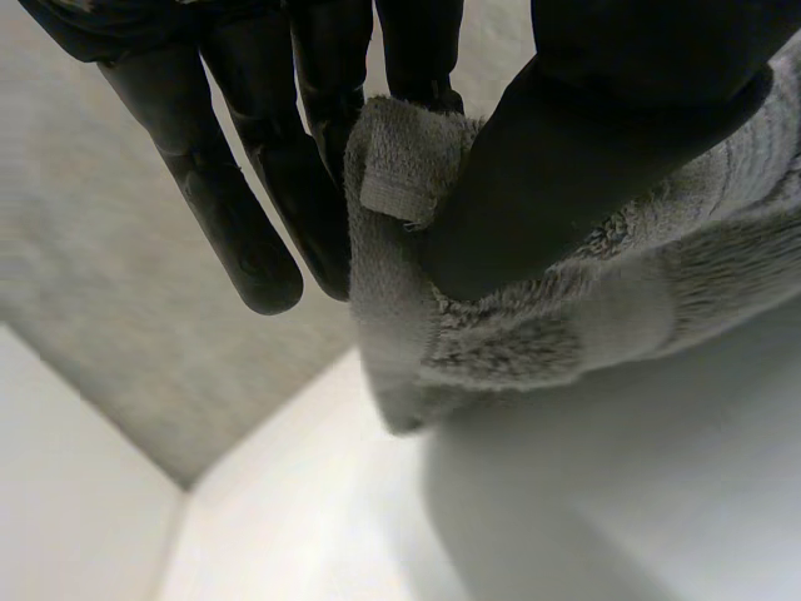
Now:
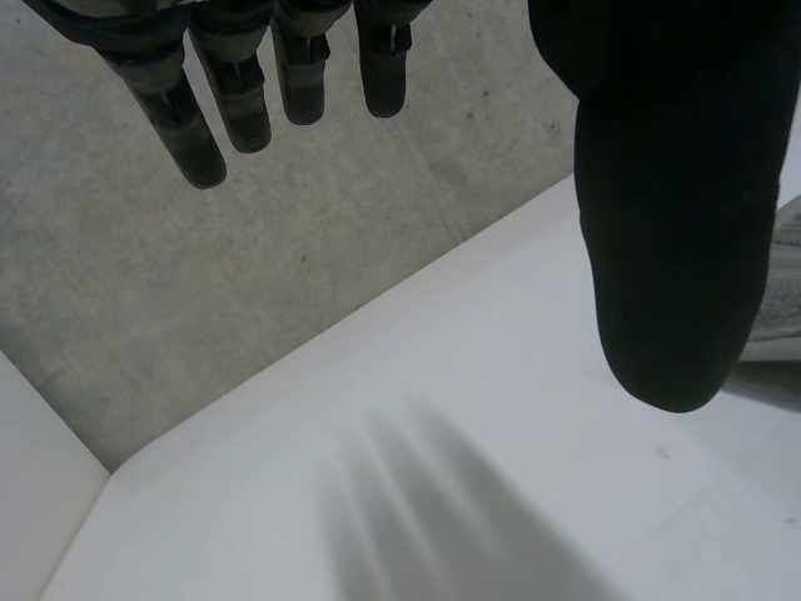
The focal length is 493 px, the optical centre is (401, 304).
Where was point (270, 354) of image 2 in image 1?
[318, 366]
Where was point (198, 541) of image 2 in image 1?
[287, 545]
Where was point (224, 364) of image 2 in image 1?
[277, 380]
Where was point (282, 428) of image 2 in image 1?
[344, 436]
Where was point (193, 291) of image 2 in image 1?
[240, 315]
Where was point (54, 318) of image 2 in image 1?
[119, 356]
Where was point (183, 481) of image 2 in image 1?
[259, 493]
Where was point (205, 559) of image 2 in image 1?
[298, 560]
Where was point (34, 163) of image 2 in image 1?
[86, 216]
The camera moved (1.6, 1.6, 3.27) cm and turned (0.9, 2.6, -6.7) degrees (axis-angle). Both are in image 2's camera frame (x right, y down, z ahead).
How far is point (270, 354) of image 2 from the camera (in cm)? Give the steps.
Match in image 1: (318, 366)
Lens distortion: small
Without the rotation = (318, 366) rotated by (-0.9, -2.6, 6.7) degrees = (287, 363)
Disparity in x = 287 - 270 = 17 px
Pixels from centre = 287 - 401 = -114 px
Depth = (focal length * move right - pixels from centre * move ahead) / disparity = (493 * 1.6 - (-114) * 3.27) / 17 = (788.8 - (-372.78)) / 17 = 1161.58 / 17 = 68.3 cm
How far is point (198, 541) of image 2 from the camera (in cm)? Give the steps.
Match in image 1: (287, 545)
Lens distortion: small
Without the rotation = (287, 545) rotated by (-0.9, -2.6, 6.7) degrees = (234, 541)
Disparity in x = 234 - 198 = 36 px
Pixels from centre = 234 - 401 = -167 px
Depth = (focal length * move right - pixels from centre * move ahead) / disparity = (493 * 1.6 - (-167) * 3.27) / 36 = (788.8 - (-546.09)) / 36 = 1334.89 / 36 = 37.1 cm
